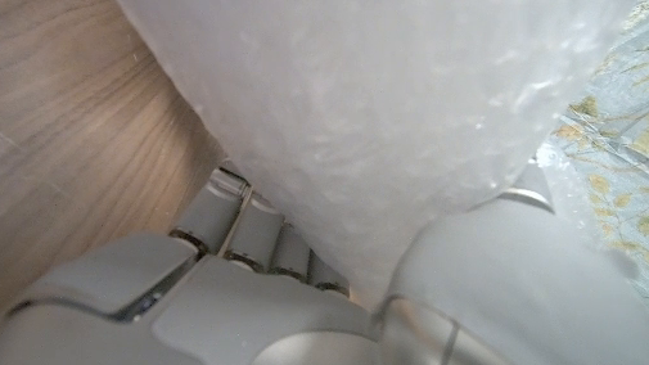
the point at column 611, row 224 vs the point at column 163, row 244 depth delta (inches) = 14.0
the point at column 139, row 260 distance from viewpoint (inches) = 2.6
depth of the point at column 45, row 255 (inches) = 4.5
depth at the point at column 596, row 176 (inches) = 19.2
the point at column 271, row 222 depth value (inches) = 4.1
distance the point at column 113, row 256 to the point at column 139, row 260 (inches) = 0.2
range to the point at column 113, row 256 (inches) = 2.5
